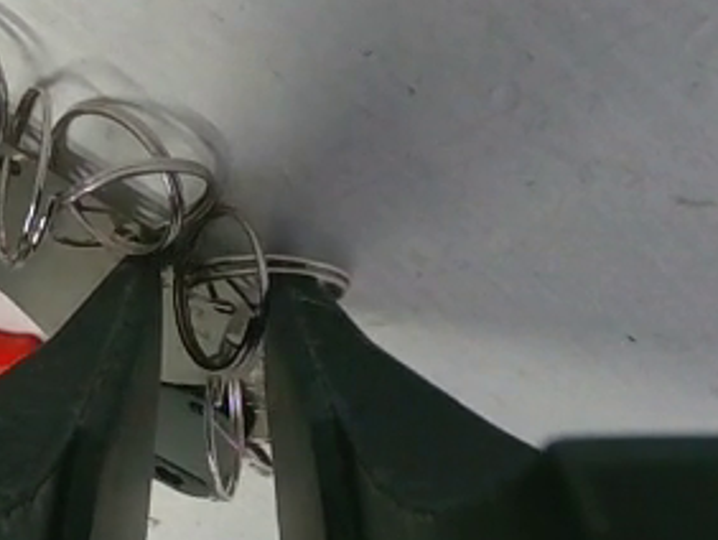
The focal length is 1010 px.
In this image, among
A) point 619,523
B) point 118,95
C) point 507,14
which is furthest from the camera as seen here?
point 118,95

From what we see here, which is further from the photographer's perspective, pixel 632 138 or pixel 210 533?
pixel 210 533

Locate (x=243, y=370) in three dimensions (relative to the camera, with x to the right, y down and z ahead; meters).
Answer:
(-0.020, 0.017, 0.170)

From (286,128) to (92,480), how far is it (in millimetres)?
65

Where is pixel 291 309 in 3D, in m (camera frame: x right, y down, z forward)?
(-0.008, 0.004, 0.117)

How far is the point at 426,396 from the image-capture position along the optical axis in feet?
0.303

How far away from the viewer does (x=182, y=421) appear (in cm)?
18.7

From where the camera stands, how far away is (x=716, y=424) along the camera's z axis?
15.6 centimetres

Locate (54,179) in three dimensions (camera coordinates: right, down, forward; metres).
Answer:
(-0.044, -0.013, 0.142)

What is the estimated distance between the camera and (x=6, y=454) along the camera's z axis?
0.074m

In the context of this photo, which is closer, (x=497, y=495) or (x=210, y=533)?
(x=497, y=495)

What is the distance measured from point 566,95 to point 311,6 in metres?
0.029

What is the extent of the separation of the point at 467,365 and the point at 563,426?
0.065ft

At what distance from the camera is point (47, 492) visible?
60 mm

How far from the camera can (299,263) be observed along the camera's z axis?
14.1cm

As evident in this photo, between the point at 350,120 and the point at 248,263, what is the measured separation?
0.032 meters

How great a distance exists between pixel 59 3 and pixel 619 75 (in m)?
0.065

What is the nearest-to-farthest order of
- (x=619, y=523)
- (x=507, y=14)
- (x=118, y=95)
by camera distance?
1. (x=619, y=523)
2. (x=507, y=14)
3. (x=118, y=95)

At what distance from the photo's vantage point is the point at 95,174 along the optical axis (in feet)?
0.457

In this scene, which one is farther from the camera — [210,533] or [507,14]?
[210,533]

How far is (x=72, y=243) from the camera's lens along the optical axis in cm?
15.2

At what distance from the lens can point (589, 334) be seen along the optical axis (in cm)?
14.5

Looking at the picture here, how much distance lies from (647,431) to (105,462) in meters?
0.106
